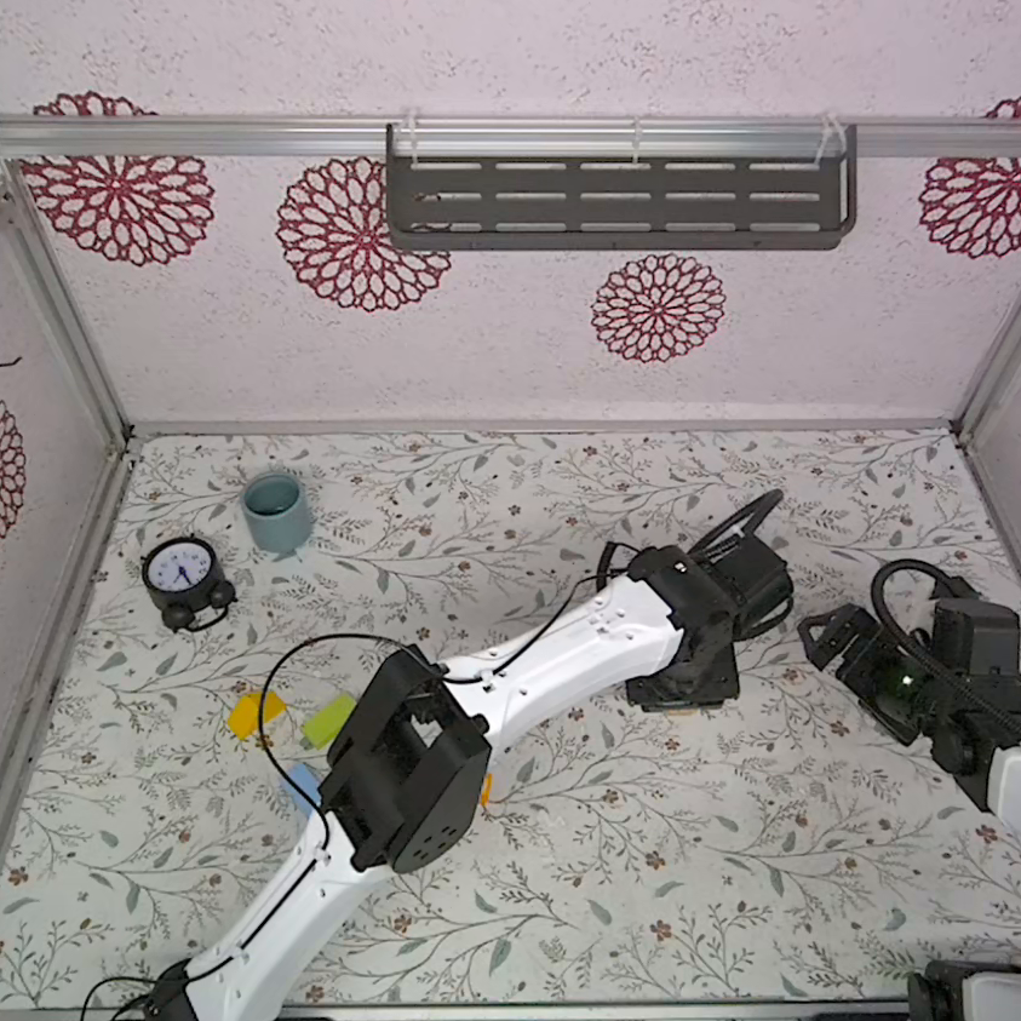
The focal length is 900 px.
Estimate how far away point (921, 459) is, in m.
1.214
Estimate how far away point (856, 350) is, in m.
1.199
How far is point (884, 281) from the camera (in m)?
1.120
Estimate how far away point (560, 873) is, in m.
0.860
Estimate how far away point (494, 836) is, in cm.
88.7
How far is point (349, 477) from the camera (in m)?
1.190
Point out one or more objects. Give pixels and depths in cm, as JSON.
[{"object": "black alarm clock", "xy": [183, 575], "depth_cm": 105.0}, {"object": "teal ceramic cup", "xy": [279, 517], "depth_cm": 106.4}]
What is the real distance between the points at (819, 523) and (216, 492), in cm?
77.4
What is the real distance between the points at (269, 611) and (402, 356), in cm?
37.4
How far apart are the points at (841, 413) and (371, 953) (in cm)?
93.1
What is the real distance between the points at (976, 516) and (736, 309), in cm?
40.2
